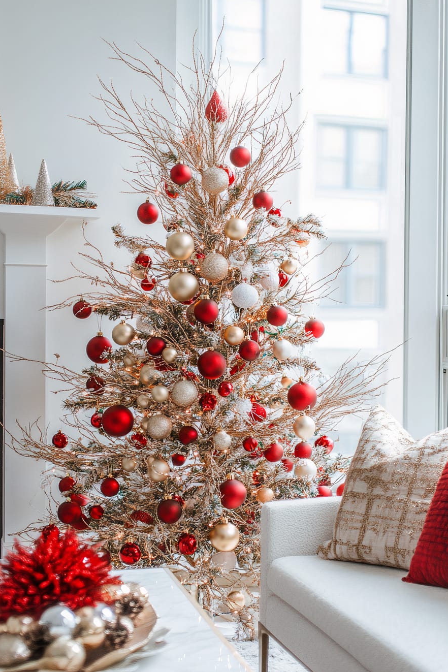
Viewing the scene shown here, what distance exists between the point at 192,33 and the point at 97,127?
636mm

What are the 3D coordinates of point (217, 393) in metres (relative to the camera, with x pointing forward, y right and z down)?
(2.29, -0.02, 0.19)

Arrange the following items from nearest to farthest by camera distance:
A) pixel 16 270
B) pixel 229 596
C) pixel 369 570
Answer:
pixel 369 570 < pixel 229 596 < pixel 16 270

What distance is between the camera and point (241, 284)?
220 cm

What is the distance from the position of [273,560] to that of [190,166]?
4.40 feet

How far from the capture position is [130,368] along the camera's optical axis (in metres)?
2.35

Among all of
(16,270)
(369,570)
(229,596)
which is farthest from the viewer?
(16,270)

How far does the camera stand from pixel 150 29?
9.78 ft

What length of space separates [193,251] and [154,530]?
0.95 meters

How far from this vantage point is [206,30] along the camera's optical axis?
315 centimetres

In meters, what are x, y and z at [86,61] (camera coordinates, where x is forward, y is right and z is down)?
(2.93, -0.58, -1.16)

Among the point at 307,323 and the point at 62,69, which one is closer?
the point at 307,323

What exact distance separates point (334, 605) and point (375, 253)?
2.02 m

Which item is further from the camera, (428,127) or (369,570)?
(428,127)

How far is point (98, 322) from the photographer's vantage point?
2922 mm

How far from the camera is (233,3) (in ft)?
10.4

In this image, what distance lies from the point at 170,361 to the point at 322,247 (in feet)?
4.25

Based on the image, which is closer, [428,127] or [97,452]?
[97,452]

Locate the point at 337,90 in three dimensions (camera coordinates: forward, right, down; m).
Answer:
(3.27, 0.53, -1.15)

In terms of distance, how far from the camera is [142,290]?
252 cm

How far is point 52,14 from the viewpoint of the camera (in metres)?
2.91

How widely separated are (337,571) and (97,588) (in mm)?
756

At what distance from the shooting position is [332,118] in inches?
128
